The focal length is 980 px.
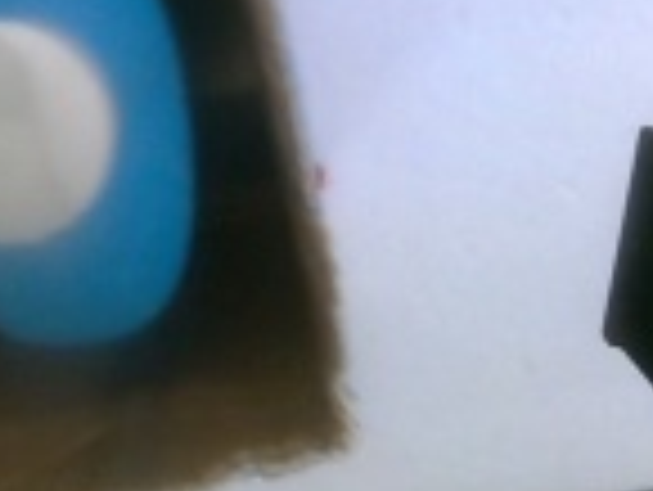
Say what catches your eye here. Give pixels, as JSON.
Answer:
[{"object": "box", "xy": [263, 191]}, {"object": "blue bottle", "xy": [38, 155]}]

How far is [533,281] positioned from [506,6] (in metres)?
0.097

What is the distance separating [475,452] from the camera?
1.256ft

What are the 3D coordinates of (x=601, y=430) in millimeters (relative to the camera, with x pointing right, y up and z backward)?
(95, -65, -385)

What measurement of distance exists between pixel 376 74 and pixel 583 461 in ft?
0.537

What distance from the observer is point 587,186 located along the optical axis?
354mm

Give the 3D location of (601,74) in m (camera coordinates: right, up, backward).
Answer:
(0.088, 0.057, -0.341)

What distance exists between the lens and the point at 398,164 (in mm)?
343

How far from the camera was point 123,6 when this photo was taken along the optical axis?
0.157 m

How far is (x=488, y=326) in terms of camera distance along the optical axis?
36.7 cm

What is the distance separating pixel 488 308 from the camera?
364mm

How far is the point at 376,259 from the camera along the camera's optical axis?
0.354 m

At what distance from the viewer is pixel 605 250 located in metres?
0.362
